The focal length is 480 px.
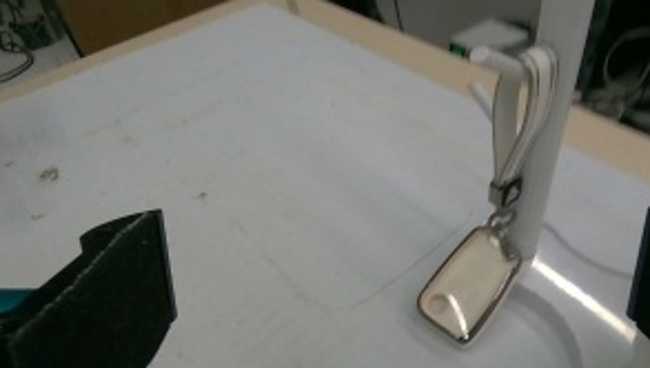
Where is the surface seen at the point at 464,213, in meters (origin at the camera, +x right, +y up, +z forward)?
(0.099, -0.021, 0.338)

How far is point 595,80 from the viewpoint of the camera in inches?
59.45

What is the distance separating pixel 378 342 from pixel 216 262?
5.06 inches

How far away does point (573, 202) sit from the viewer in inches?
12.80

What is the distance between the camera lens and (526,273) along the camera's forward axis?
0.925 ft

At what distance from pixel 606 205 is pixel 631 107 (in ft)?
4.394

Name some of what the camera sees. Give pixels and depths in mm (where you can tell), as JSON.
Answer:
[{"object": "white post", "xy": [560, 100], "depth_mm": 217}, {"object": "white strap", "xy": [524, 109]}]

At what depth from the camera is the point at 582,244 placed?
11.54 inches

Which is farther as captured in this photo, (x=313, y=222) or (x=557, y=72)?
(x=313, y=222)

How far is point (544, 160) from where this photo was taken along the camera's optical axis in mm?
239

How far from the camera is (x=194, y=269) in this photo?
335mm

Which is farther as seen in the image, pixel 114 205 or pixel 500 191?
pixel 114 205

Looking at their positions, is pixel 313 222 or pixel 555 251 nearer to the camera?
pixel 555 251

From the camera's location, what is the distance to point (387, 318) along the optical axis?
0.936ft

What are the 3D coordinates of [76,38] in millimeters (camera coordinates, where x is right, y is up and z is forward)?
(-903, 527, 1820)

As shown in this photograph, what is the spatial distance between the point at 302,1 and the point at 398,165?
0.383 m

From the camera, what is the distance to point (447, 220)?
0.335 meters

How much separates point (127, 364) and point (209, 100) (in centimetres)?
45.1
